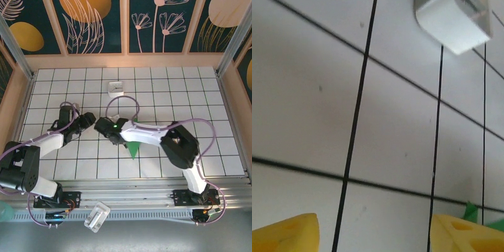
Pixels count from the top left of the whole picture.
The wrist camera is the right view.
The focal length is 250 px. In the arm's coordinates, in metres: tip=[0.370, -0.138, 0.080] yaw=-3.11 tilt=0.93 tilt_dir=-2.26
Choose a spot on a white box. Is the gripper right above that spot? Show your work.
White box: pixel (451, 16)
Spot straight below the gripper: (294, 210)
Gap right in the picture ≈ 0.136 m
Gap up in the picture ≈ 0.176 m
Picture right, in the arm's axes = (cos(yaw), sin(yaw)) = (cos(-3.11), sin(-3.11)) = (-1.000, -0.032)
Picture up, in the arm's axes = (-sin(yaw), cos(yaw)) = (0.032, -1.000)
Move = gap right × picture right + gap up × picture up = 0.136 × (-1.000, -0.032) + 0.176 × (0.032, -1.000) = (-0.130, -0.180) m
New position = tip + move = (0.370, -0.138) + (-0.130, -0.180) = (0.240, -0.318) m
Length of the move = √((-0.130)² + (-0.180)²) = 0.222 m
Lined up (within 0.02 m)? 0.222 ≥ 0.02, so no
